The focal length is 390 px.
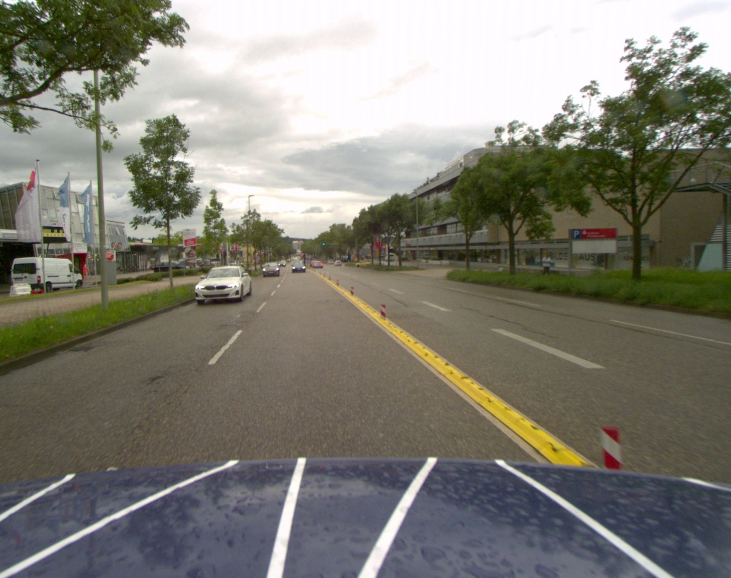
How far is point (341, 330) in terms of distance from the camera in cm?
887

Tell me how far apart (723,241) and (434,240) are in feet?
184

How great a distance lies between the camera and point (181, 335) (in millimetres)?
8753

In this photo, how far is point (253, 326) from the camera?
32.0 ft

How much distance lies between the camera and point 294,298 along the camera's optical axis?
1632 cm

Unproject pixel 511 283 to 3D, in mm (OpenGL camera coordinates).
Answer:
(7665, 370, -22735)

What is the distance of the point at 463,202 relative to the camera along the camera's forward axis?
31.1m

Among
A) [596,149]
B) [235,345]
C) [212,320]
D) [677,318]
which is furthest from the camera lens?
[596,149]

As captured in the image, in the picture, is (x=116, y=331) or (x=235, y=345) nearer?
(x=235, y=345)

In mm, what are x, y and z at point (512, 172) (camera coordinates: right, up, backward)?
(8002, 6639, -23146)

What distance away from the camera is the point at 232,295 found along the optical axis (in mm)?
14218

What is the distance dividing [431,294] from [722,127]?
12.5 meters

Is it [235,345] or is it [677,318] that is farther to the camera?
[677,318]

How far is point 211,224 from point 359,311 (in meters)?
16.6

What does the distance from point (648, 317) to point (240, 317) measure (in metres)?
11.0

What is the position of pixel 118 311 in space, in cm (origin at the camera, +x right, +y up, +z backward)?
(-741, -69, -1048)

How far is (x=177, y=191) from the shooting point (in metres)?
14.9

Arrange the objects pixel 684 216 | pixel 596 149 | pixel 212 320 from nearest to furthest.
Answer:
1. pixel 212 320
2. pixel 596 149
3. pixel 684 216

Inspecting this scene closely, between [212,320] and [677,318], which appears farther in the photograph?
[677,318]

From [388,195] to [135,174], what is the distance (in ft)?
142

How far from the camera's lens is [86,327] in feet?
26.7

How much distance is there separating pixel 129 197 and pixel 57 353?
29.9 ft

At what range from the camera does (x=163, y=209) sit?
15097 millimetres
